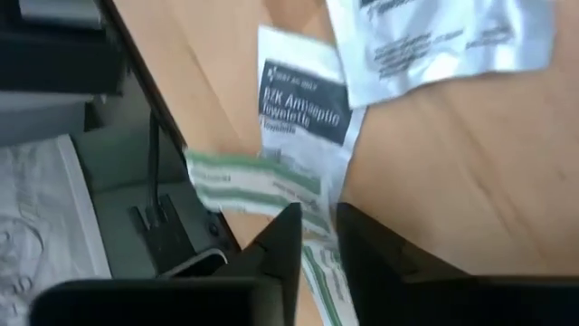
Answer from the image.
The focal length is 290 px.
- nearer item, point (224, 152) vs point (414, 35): point (414, 35)
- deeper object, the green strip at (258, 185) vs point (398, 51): the green strip at (258, 185)
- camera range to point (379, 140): 0.087 metres
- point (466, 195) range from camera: 0.075 metres
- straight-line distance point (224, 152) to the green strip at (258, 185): 0.027 metres
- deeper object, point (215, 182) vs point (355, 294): point (215, 182)
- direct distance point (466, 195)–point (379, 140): 0.027 metres
